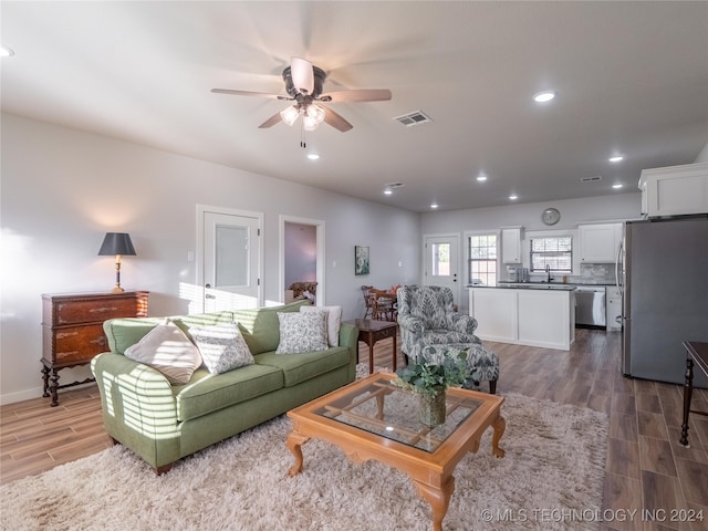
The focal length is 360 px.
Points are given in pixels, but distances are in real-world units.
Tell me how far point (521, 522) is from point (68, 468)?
2650 mm

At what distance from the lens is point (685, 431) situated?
2.50 metres

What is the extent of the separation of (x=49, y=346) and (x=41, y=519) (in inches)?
79.6

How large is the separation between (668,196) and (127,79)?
523cm

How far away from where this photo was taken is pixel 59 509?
73.9 inches

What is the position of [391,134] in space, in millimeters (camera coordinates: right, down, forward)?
(392, -1388, 3805)

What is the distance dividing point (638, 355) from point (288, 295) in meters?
6.52

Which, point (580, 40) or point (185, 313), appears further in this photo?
point (185, 313)

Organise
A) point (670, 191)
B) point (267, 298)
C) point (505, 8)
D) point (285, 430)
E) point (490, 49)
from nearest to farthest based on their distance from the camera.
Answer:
point (505, 8) → point (490, 49) → point (285, 430) → point (670, 191) → point (267, 298)

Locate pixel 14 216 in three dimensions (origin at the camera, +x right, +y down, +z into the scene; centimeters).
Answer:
(-313, -45, 332)

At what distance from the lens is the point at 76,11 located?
194 centimetres

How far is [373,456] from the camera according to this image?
1.77m

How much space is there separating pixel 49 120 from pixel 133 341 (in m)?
2.47

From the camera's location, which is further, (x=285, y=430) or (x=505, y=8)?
(x=285, y=430)

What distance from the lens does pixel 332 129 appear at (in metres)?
3.71

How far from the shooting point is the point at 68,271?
143 inches

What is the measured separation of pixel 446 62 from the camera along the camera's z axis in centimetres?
243

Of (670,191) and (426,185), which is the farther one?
(426,185)

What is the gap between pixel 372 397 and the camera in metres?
2.34

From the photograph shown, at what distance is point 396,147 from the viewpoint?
167 inches

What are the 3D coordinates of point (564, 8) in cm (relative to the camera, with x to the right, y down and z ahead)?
(112, -137, 191)

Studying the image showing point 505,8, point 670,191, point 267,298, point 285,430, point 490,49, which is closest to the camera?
point 505,8

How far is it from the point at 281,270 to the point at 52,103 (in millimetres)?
3334
